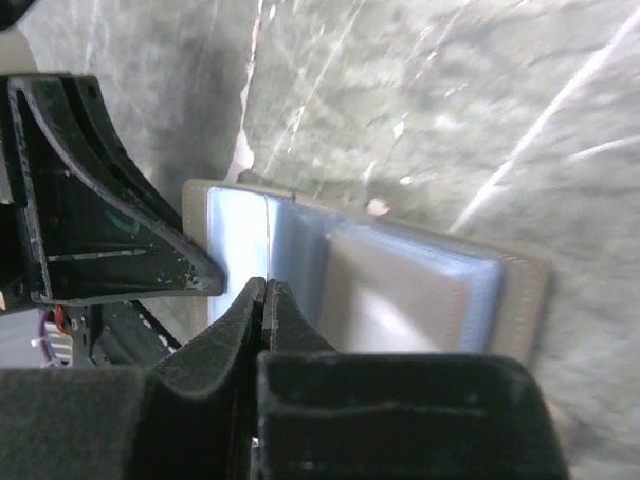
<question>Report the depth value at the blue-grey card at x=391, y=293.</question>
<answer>about 6.4 inches</answer>
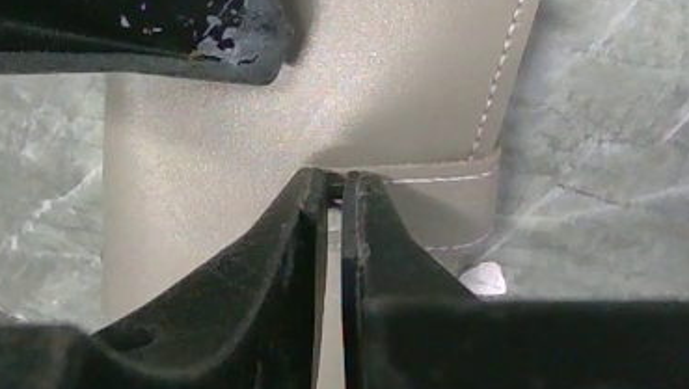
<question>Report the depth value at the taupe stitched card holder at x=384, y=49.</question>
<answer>about 5.8 inches</answer>
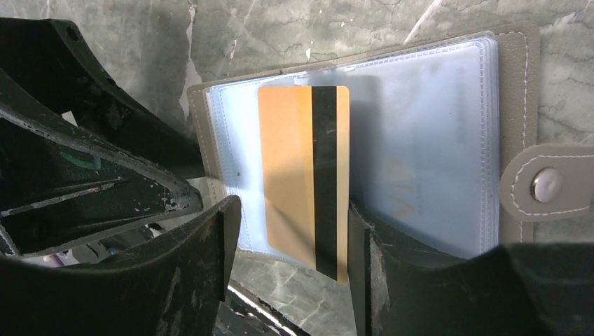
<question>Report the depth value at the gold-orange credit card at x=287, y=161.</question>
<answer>about 5.6 inches</answer>
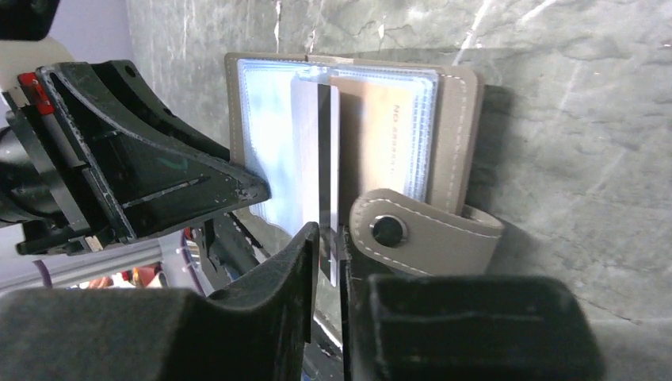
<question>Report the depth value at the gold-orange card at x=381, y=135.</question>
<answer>about 4.9 inches</answer>
